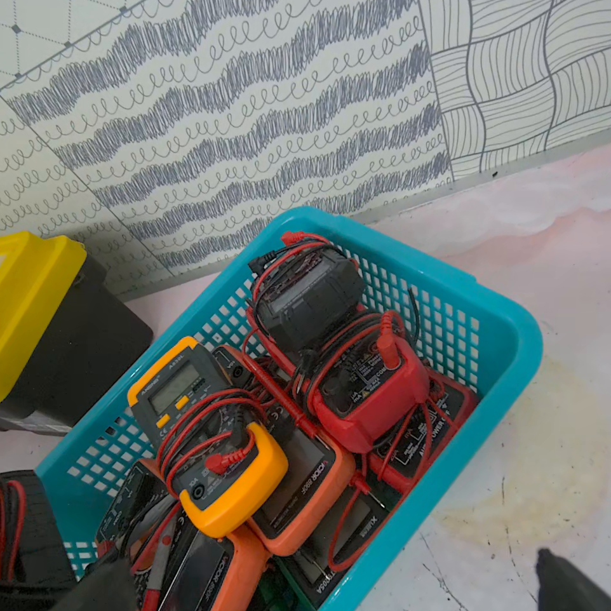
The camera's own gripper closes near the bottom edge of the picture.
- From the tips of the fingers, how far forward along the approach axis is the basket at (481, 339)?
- 19.3cm
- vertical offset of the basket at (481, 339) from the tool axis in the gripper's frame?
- down by 3.8cm
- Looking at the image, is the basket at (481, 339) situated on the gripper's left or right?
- right
